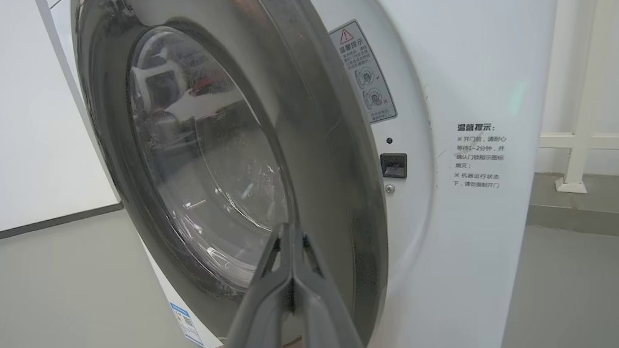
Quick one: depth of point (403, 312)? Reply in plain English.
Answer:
The distance from the camera to point (403, 312) is 0.307 metres.
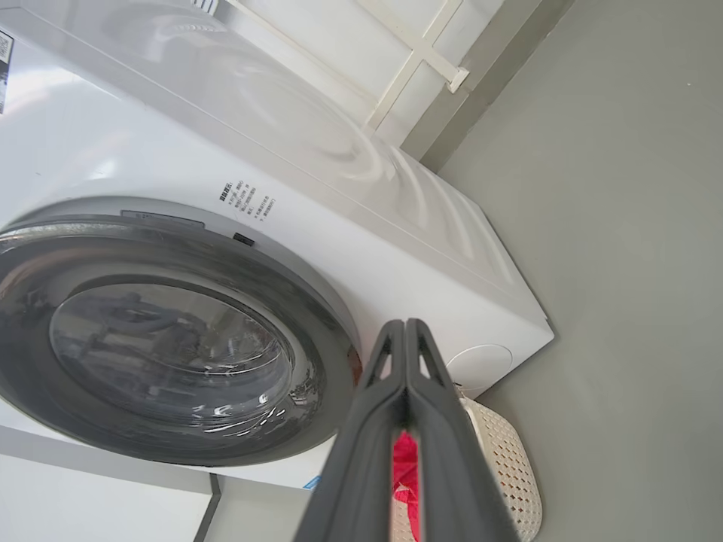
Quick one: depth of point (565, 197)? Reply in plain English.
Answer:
The distance from the camera to point (565, 197) is 0.668 metres.
